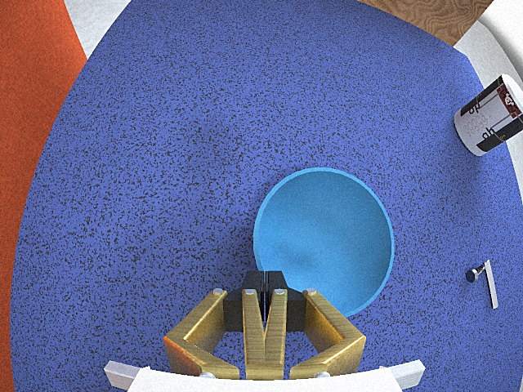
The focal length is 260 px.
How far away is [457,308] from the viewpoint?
19.8cm

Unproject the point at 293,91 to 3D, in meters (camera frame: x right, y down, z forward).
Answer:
(0.033, -0.106, 0.241)

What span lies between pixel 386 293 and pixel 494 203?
245mm

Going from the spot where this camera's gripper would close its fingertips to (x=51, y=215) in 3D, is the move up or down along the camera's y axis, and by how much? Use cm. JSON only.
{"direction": "up", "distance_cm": 3.6}

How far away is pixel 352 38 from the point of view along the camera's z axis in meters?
0.297

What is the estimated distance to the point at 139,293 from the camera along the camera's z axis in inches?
6.35

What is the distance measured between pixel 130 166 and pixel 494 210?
0.441 m

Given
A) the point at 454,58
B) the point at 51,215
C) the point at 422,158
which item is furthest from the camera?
the point at 454,58

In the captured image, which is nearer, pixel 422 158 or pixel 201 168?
pixel 201 168

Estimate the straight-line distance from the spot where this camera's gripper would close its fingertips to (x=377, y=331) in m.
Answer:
0.120

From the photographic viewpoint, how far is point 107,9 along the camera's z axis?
1.192 m

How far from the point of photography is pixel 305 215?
0.197m

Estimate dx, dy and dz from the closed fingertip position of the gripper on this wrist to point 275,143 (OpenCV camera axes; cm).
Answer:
(1.1, -9.8, 7.2)

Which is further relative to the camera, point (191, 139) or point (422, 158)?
point (422, 158)

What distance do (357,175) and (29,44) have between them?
0.604 meters

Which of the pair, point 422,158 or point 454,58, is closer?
point 422,158

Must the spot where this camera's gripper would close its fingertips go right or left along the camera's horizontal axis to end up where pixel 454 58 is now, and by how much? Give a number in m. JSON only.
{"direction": "right", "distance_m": 0.397}

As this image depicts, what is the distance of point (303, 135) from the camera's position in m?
0.225

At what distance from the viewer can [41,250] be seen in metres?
0.153

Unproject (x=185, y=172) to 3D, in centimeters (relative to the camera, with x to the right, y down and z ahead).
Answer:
(-6.0, -1.8, 19.6)

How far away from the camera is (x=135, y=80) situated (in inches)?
8.50

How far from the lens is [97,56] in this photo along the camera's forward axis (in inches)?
8.66

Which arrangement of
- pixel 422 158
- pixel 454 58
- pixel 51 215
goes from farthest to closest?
pixel 454 58 > pixel 422 158 > pixel 51 215

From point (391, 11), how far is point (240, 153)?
0.522 m

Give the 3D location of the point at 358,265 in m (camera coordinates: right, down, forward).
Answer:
(0.076, 0.054, 0.187)

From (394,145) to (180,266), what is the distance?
23.7 centimetres

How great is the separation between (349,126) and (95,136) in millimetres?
243
